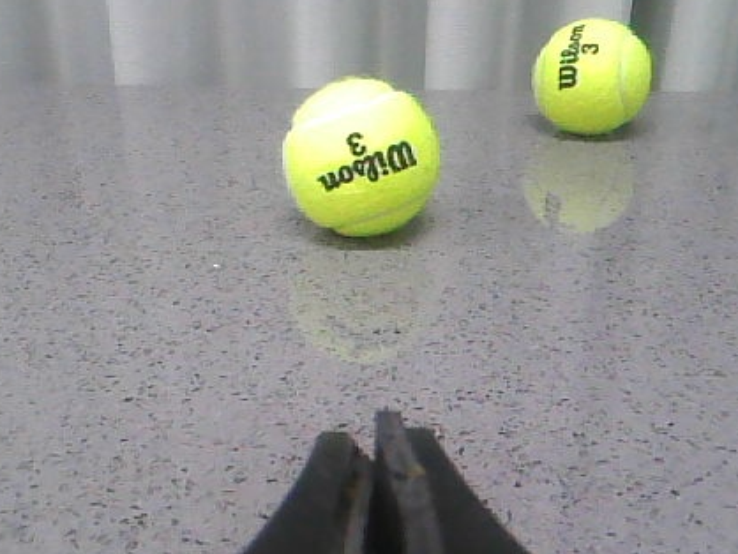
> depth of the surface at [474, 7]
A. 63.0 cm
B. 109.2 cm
A.
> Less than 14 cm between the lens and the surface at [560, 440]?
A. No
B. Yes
A.
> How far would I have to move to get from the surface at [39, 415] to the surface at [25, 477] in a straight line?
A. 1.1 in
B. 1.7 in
A.
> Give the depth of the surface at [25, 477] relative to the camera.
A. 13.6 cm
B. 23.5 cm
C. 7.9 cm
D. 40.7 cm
B.
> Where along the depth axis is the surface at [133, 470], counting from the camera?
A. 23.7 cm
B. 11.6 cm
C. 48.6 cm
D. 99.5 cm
A.
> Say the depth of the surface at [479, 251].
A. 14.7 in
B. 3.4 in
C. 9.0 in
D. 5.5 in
A.
